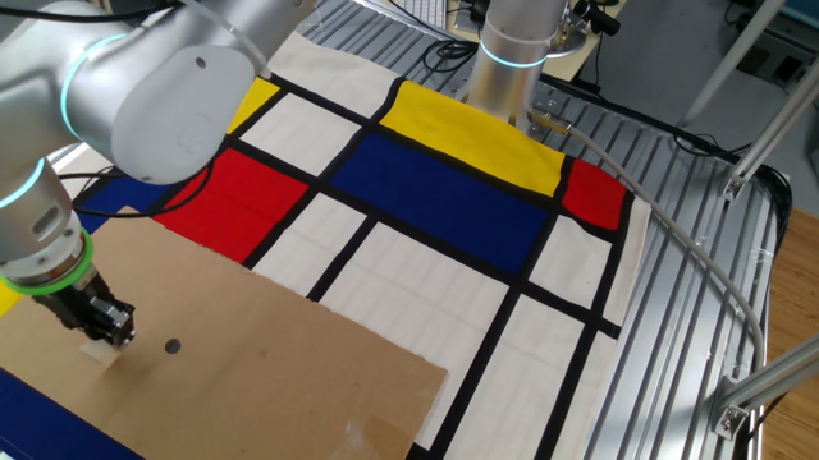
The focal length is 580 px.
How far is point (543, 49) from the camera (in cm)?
100.3
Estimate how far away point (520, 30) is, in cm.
96.3
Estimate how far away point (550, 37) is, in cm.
99.3
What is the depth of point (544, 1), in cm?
91.9
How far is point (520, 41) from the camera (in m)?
0.98
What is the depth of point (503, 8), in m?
0.96
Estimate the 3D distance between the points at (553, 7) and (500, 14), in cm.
8.6
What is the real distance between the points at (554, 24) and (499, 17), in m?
0.09
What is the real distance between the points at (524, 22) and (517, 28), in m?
0.02
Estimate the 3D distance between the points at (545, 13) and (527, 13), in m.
0.03
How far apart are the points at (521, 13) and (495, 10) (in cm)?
5.3
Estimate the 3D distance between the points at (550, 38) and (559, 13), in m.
0.05
